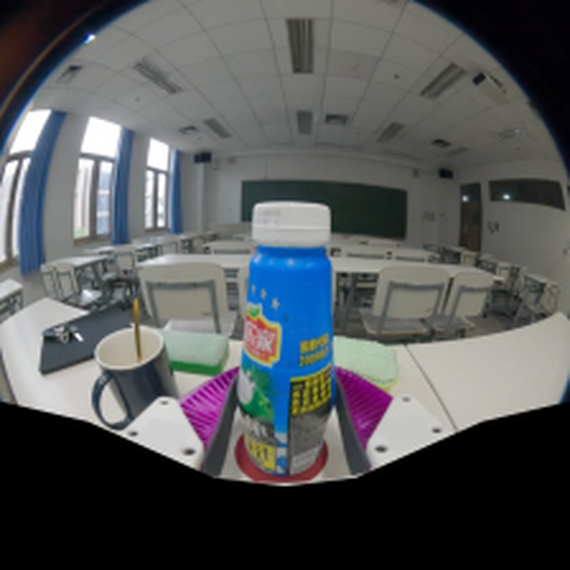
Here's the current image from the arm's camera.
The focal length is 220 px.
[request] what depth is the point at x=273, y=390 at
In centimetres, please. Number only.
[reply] 11.0
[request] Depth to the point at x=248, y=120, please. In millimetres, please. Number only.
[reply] 3332
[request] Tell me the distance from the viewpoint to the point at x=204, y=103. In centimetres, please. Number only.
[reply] 241.6
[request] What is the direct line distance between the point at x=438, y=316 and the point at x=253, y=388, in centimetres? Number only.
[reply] 129.0
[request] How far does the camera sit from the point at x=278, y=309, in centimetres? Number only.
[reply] 10.4
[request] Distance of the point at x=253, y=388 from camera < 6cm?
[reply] no
